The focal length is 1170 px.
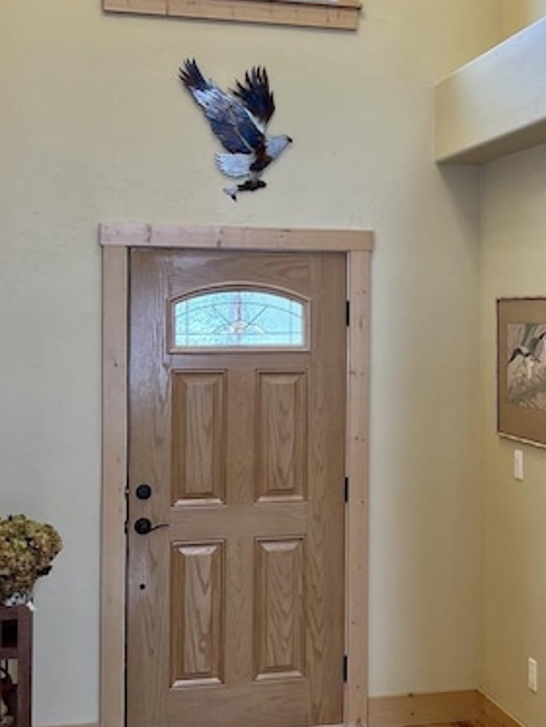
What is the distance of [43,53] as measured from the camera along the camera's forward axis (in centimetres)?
480

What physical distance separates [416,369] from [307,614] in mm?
1164

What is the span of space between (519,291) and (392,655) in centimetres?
170

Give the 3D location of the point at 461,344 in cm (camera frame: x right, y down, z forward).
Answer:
(84, -9, 520)

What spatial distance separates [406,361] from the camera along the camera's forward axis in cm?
514

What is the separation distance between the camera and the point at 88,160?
4848mm

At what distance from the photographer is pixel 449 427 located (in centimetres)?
519

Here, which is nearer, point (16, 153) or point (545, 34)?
point (545, 34)

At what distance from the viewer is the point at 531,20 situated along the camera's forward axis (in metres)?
4.83

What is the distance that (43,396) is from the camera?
4832 millimetres

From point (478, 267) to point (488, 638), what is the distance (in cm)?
164

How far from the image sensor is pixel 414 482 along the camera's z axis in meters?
5.16

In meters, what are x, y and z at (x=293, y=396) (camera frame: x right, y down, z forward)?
(0.09, 0.14, 5.08)

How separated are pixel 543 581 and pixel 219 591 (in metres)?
1.37

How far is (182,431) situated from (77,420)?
43cm

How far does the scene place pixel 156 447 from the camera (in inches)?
195

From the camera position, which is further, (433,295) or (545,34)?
(433,295)

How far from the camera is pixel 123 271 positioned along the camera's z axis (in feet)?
15.9

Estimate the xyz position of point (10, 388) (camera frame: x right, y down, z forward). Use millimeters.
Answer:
(-1034, 98, 4800)

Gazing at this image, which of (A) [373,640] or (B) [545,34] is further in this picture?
(A) [373,640]

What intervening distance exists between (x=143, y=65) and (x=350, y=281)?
125 cm
